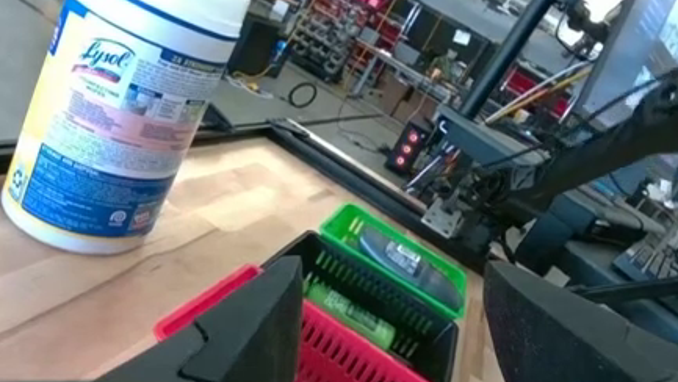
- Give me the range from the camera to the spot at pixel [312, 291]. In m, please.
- about 0.410 m
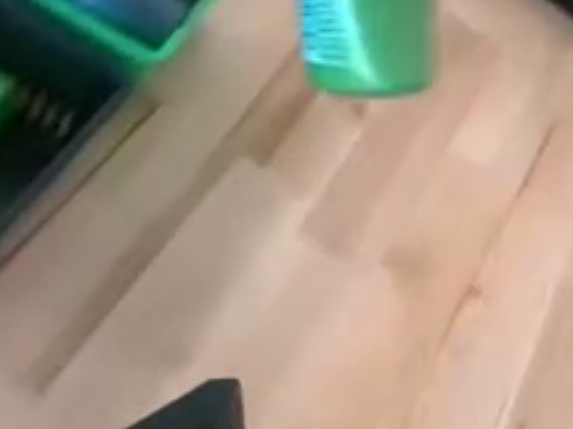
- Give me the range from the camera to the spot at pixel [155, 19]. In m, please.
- about 0.378 m
